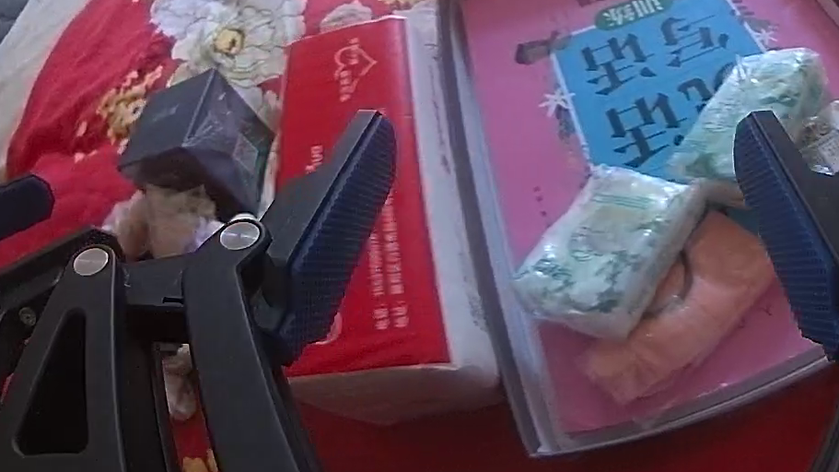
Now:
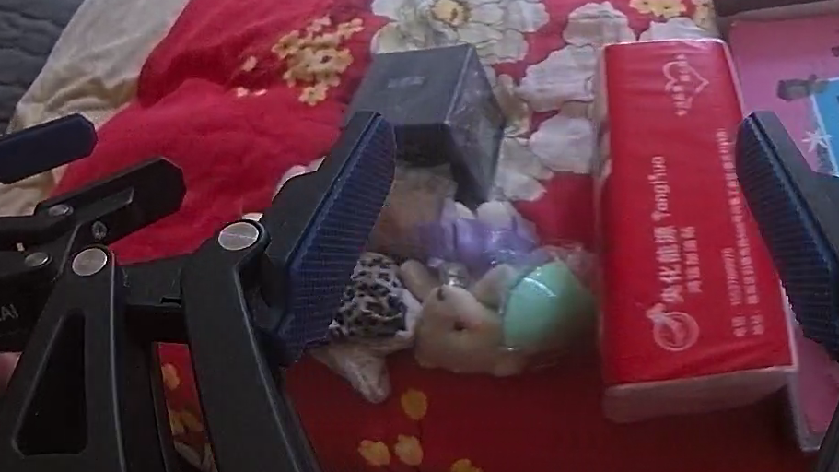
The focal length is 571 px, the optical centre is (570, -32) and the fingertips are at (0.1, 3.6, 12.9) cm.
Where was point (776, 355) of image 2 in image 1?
[424, 350]
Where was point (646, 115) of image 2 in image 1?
[312, 107]
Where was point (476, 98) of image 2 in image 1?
[227, 118]
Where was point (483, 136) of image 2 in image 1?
[242, 154]
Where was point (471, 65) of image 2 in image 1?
[215, 87]
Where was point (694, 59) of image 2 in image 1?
[367, 40]
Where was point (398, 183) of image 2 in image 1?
[162, 209]
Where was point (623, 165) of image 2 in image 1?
[285, 160]
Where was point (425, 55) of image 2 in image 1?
[183, 86]
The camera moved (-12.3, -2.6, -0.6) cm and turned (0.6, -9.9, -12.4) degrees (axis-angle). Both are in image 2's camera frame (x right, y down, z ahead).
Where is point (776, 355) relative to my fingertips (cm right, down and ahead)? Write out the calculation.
Match in image 1: (424, 350)
Lens distortion: too large to triangulate
Estimated depth ≈ 16.4 cm
Right of the camera ≈ 7.6 cm
Down from the camera ≈ 14.2 cm
From the fingertips = (right, down, depth) - fingertips = (7.6, 14.2, 16.4) - (0.1, 3.6, 12.9) = (7.5, 10.6, 3.5) cm
Would closing now pinch that exact spot? no
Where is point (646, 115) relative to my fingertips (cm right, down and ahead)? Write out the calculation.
Match in image 1: (312, 107)
Lens distortion: too large to triangulate
Estimated depth ≈ 26.0 cm
Right of the camera ≈ 3.6 cm
Down from the camera ≈ 6.9 cm
From the fingertips = (right, down, depth) - fingertips = (3.6, 6.9, 26.0) - (0.1, 3.6, 12.9) = (3.5, 3.3, 13.1) cm
Would closing now pinch that exact spot? no
